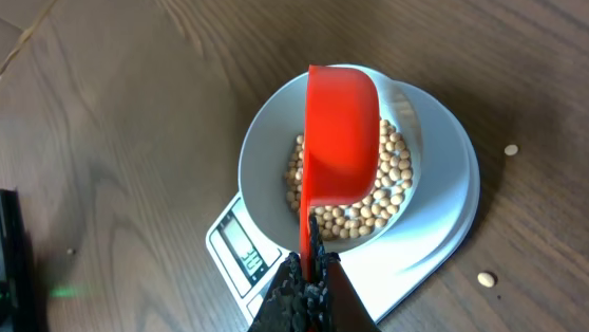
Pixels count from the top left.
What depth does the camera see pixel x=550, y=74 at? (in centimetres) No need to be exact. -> Its depth is about 23 centimetres.
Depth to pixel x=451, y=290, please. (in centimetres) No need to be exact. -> That's 22 centimetres.
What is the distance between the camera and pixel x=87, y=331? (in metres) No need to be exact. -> 0.39 metres, roughly.
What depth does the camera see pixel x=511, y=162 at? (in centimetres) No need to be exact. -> Close to 23 centimetres.
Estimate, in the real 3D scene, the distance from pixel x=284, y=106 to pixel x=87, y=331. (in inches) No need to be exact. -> ~14 inches
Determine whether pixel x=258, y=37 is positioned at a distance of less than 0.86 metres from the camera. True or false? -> true
